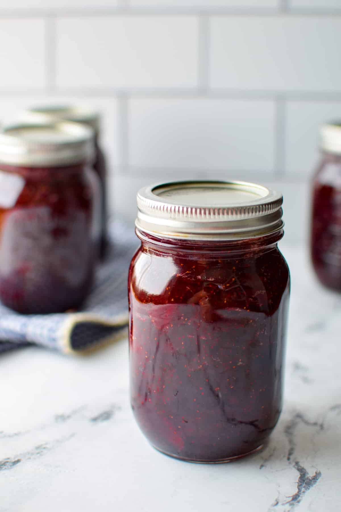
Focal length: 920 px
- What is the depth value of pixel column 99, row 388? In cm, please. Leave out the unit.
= 55.3
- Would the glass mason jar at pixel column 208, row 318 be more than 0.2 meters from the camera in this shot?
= Yes.
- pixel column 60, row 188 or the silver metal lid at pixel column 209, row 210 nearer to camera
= silver metal lid at pixel column 209, row 210
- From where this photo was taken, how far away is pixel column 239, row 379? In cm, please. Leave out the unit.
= 45.0
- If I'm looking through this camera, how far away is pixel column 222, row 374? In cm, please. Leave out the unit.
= 44.7
